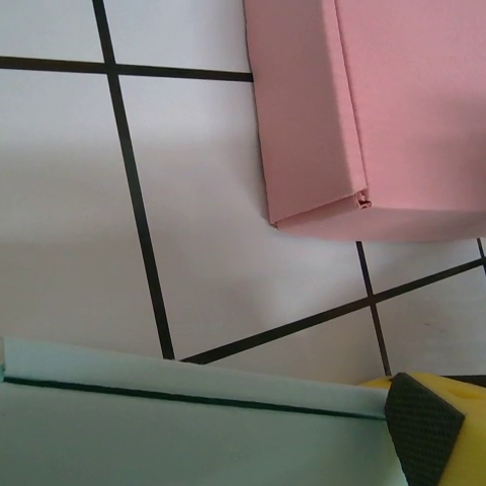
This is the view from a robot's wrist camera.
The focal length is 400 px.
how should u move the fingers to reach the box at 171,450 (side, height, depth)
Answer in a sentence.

Head 0.5cm to the left, 0.3cm down and 1.4cm back.

